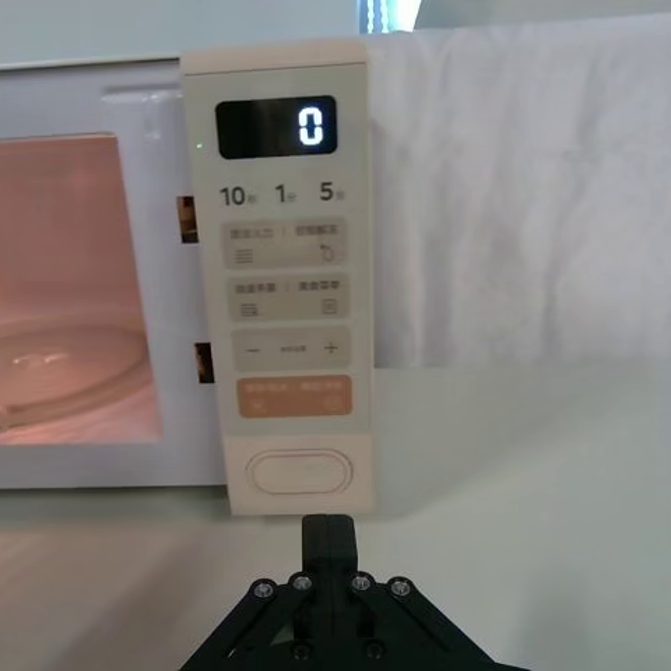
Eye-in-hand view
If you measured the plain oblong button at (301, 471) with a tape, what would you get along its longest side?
Looks like 5.7 cm.
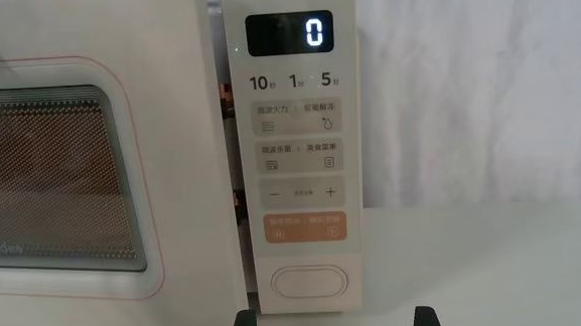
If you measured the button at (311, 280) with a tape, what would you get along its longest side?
Looks like 5.7 cm.
